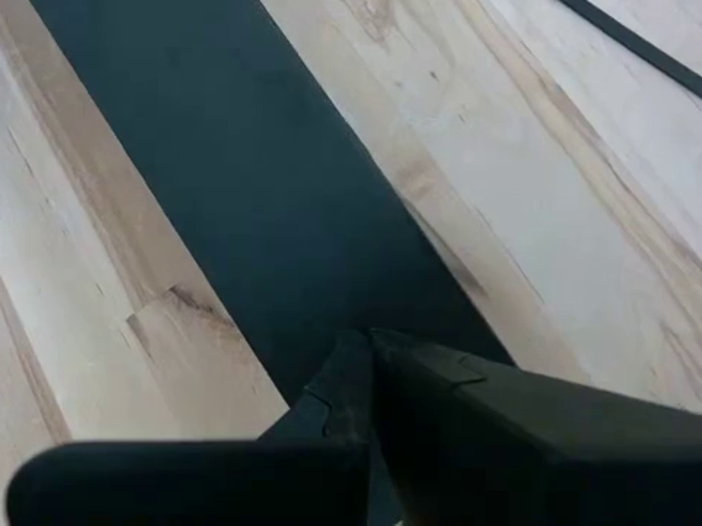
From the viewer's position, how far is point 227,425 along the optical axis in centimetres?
17.0

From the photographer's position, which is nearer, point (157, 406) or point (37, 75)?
point (157, 406)

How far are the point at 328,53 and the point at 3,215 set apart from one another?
0.16 metres

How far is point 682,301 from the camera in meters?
0.15

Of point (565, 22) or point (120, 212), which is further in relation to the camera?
point (120, 212)

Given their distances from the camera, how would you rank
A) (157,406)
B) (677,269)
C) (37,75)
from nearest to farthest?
(677,269)
(157,406)
(37,75)

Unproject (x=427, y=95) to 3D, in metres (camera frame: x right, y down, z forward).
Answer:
(0.027, -0.059, 0.168)

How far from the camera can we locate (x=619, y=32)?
0.16 meters

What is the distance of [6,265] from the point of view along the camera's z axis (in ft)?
0.64

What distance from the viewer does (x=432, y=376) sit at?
68 millimetres

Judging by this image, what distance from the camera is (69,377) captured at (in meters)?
0.18

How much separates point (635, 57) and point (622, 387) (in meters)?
0.10

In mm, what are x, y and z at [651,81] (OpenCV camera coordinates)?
(95, -58, 155)

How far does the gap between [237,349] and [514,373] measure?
0.406 ft

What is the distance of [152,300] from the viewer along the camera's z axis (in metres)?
0.18

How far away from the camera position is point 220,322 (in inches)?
6.86

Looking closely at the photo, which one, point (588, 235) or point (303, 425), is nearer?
point (303, 425)

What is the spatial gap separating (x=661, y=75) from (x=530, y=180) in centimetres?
5.1

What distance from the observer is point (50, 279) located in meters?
0.19

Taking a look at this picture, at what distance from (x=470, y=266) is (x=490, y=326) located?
21 mm

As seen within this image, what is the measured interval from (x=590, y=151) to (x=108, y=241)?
0.18 metres

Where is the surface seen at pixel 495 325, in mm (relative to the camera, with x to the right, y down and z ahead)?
(47, 20, 157)

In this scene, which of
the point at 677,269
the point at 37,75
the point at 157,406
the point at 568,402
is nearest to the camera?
the point at 568,402
